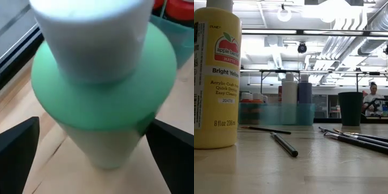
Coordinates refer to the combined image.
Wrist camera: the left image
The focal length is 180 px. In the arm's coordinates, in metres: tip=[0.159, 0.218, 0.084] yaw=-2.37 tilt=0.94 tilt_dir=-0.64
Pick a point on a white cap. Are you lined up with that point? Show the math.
White cap: at (93, 40)
Spot straight below the gripper: (93, 129)
Error right in the image ≈ 0.011 m
Error up in the image ≈ -0.008 m (as if seen from straight overhead; perspective puts the point's pixel above the landing spot)
Image right, in the arm's axes = (cos(yaw), sin(yaw)) = (cos(-2.37), sin(-2.37)) = (-0.717, -0.697)
Image up, in the arm's axes = (-sin(yaw), cos(yaw)) = (0.697, -0.717)
Move = error right × image right + error up × image up = 0.011 × (-0.717, -0.697) + (-0.008) × (0.697, -0.717) = (-0.013, -0.002) m
New position = tip + move = (0.159, 0.218) + (-0.013, -0.002) = (0.146, 0.216) m
Length of the move = √((-0.013)² + (-0.002)²) = 0.013 m
Lined up (within 0.02 m)? 0.013 < 0.02, so yes
